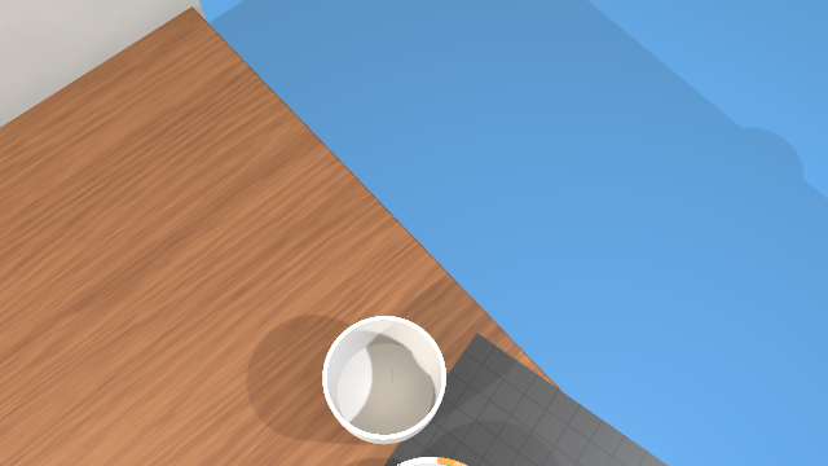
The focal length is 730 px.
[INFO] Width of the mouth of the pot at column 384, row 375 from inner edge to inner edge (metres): 0.10
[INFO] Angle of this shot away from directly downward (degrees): 23
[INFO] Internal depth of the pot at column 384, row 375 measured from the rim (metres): 0.07
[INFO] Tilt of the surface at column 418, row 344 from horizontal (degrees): 86
